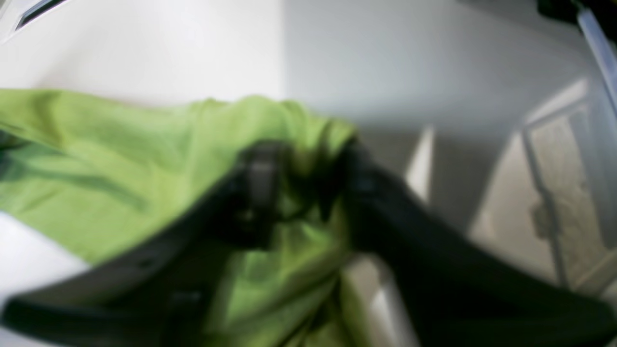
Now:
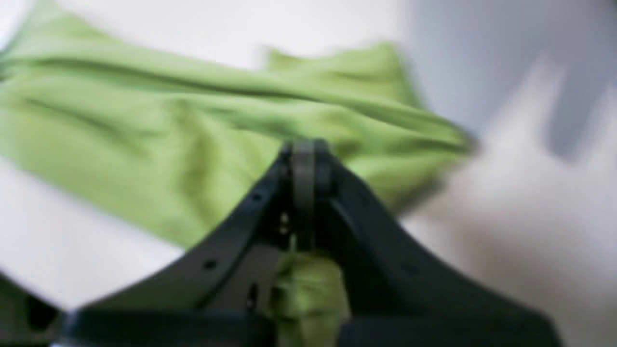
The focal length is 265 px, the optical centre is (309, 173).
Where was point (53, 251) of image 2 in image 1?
out of view
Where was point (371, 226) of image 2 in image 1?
on the gripper
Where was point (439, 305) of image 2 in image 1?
on the gripper
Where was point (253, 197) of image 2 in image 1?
on the gripper
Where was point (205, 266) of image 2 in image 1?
on the gripper
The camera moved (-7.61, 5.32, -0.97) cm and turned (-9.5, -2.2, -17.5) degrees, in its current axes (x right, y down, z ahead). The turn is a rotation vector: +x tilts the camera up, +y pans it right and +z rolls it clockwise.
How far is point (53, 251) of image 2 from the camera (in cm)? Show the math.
Same point in image 1: out of view, so can't triangulate
Depth ≈ 24.9 cm
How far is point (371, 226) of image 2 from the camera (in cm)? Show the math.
Same point in image 1: it moves with the camera, so can't triangulate
Depth ≈ 7.2 cm
